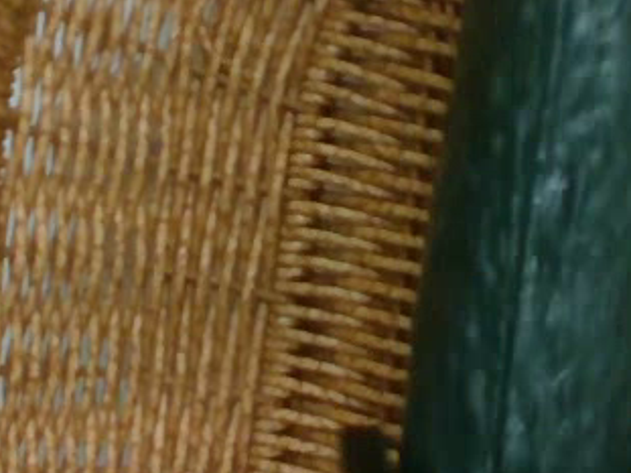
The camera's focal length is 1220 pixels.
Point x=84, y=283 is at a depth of 22.7 cm.
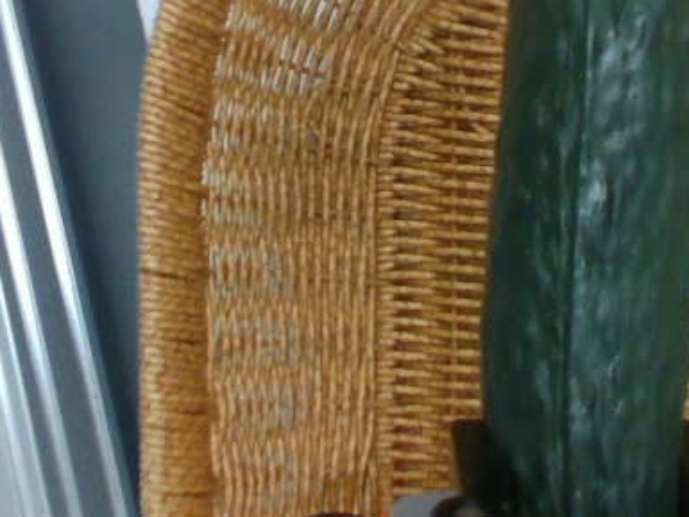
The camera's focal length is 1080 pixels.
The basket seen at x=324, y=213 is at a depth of 33.3 cm.
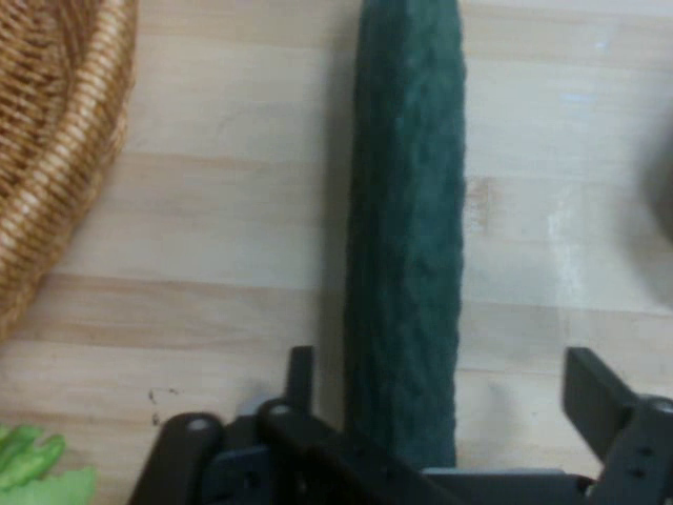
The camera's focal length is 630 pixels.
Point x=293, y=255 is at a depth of 22.6 cm.
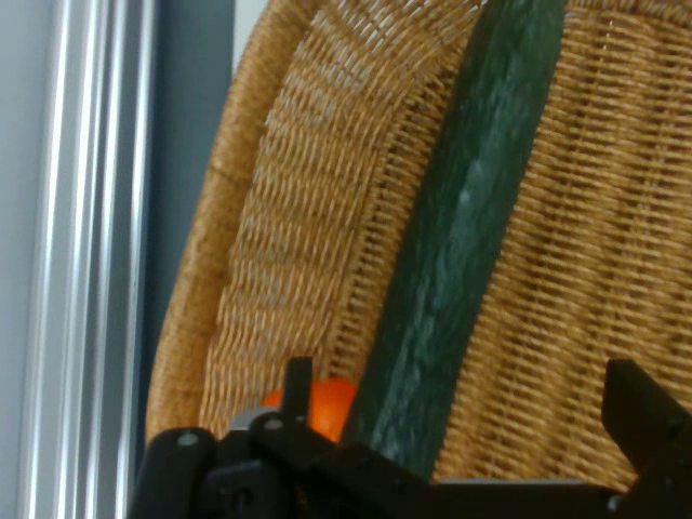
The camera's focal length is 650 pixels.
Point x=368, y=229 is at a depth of 30.0 cm.
